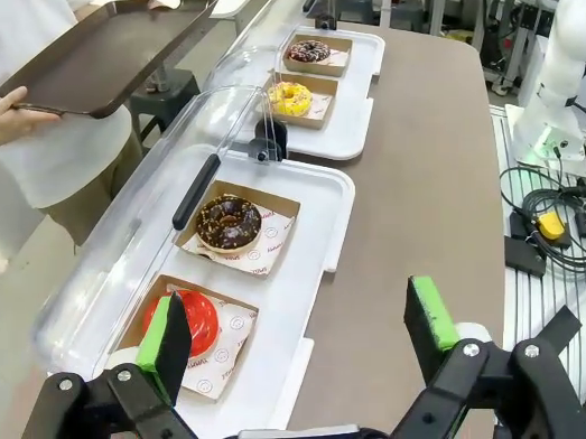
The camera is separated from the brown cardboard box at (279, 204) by 59.5 centimeters.
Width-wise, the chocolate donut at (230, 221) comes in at 9.2 centimeters.
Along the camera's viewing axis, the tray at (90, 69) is 61.5 centimeters out.
